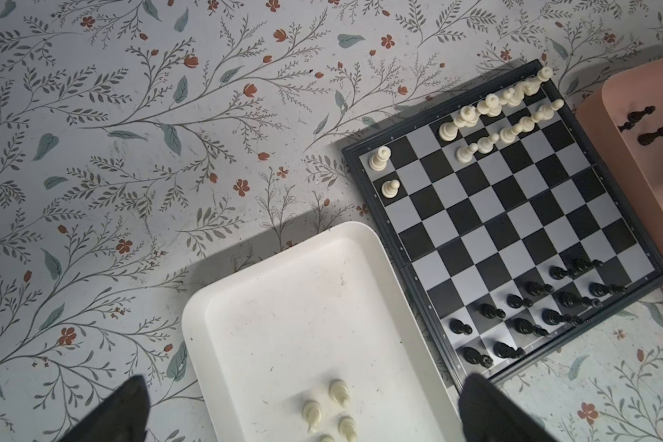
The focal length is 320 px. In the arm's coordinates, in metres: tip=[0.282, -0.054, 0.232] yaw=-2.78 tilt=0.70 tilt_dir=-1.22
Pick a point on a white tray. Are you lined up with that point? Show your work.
White tray: at (292, 311)
Spot straight below the gripper: (298, 325)
Offset right in the picture ~ -0.006 m
Offset up in the picture ~ 0.012 m
Picture right, in the arm's axes = (cos(yaw), sin(yaw)) = (cos(-2.78), sin(-2.78)) = (-0.935, -0.354)
Picture up, in the arm's axes = (-sin(yaw), cos(yaw)) = (0.354, -0.935)
Move = offset right * picture right + offset up * picture up = -0.006 * (-0.935, -0.354) + 0.012 * (0.354, -0.935) = (0.010, -0.009) m
New position = tip + move = (0.282, -0.054) + (0.010, -0.009) = (0.292, -0.063) m
Length of the move = sqrt(0.010**2 + (-0.009)**2) = 0.013 m
Lined up (within 0.02 m)? 0.013 < 0.02, so yes
